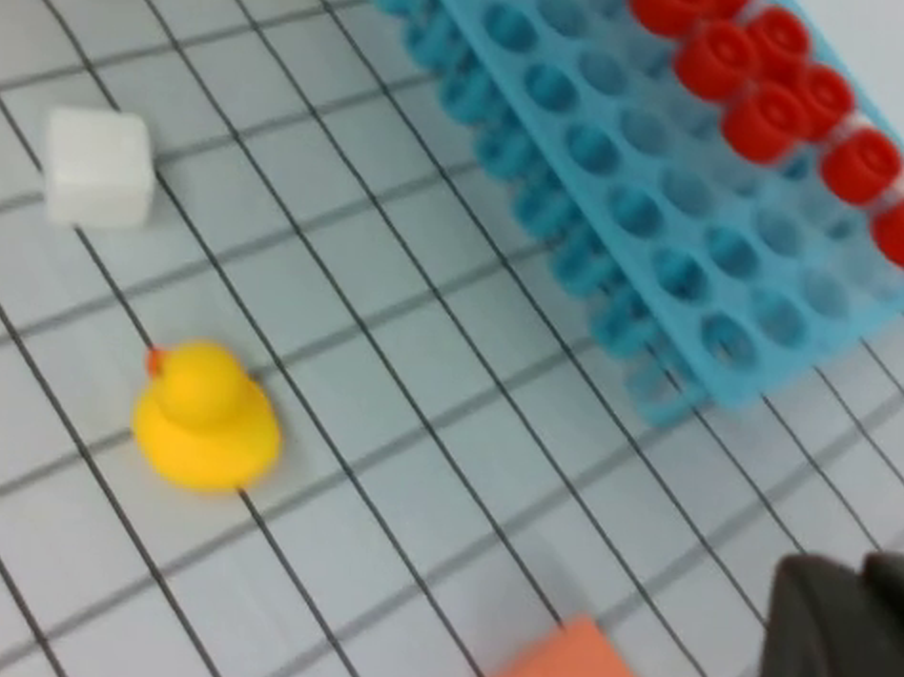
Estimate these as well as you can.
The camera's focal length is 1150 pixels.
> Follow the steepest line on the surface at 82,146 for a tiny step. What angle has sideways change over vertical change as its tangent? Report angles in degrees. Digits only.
87
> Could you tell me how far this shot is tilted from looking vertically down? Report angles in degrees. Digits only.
38
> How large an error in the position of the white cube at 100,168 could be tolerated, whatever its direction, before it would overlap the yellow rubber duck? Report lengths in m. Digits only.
0.065
